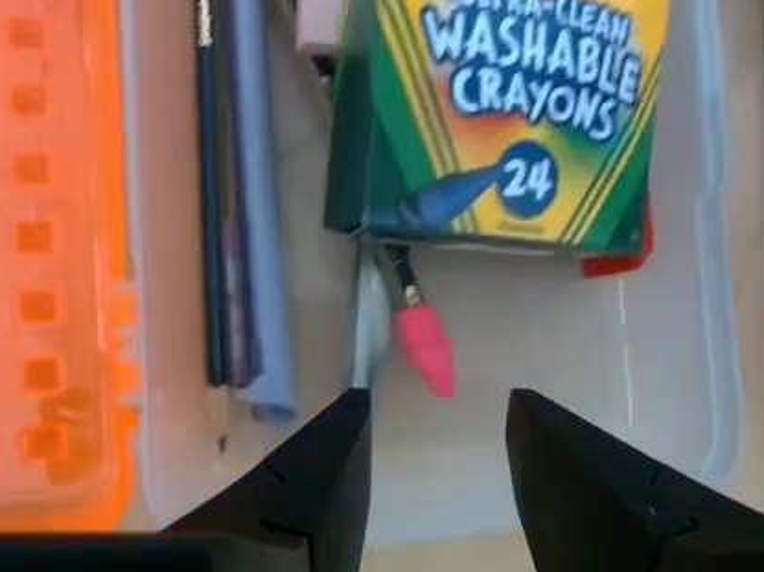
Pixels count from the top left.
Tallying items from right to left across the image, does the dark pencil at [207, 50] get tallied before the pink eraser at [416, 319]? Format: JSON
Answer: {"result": "no"}
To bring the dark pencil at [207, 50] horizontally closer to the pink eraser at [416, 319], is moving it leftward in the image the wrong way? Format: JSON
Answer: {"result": "yes"}
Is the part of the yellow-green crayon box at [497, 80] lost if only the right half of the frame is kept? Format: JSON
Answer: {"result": "no"}
